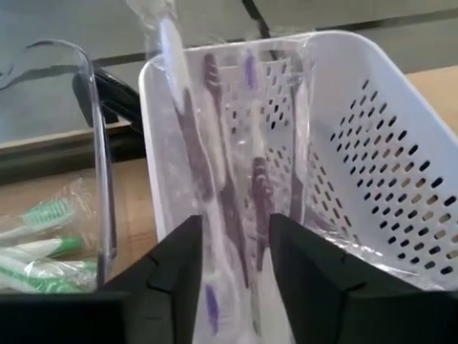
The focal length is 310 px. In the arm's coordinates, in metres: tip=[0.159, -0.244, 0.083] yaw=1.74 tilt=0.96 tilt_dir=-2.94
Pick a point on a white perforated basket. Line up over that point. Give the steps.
White perforated basket: pixel (403, 189)
Spot straight below the gripper: (235, 288)
Gap right in the picture ≈ 0.102 m
Gap up in the picture ≈ 0.049 m
Picture right, in the arm's axes = (cos(yaw), sin(yaw)) = (cos(1.74), sin(1.74)) = (-0.168, 0.986)
Picture up, in the arm's axes = (-sin(yaw), cos(yaw)) = (-0.986, -0.168)
Move = gap right × picture right + gap up × picture up = 0.102 × (-0.168, 0.986) + 0.049 × (-0.986, -0.168) = (-0.065, 0.092) m
Target = tip + move = (0.159, -0.244) + (-0.065, 0.092) = (0.094, -0.152) m
Length of the move = √((-0.065)² + 0.092²) = 0.113 m
Lined up before the move (within 0.02 m)? 0.113 ≥ 0.02, so no
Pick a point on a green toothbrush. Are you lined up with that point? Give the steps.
Green toothbrush: pixel (28, 278)
Spot straight below the gripper: (235, 288)
Gap right in the picture ≈ -0.115 m
Gap up in the picture ≈ -0.001 m
Picture right, in the arm's axes = (cos(yaw), sin(yaw)) = (cos(1.74), sin(1.74)) = (-0.168, 0.986)
Picture up, in the arm's axes = (-sin(yaw), cos(yaw)) = (-0.986, -0.168)
Move = gap right × picture right + gap up × picture up = -0.115 × (-0.168, 0.986) + (-0.001) × (-0.986, -0.168) = (0.020, -0.113) m
Target = tip + move = (0.159, -0.244) + (0.020, -0.113) = (0.179, -0.357) m
Length of the move = √(0.020² + (-0.113)²) = 0.115 m
Lined up (within 0.02 m)? 0.115 ≥ 0.02, so no
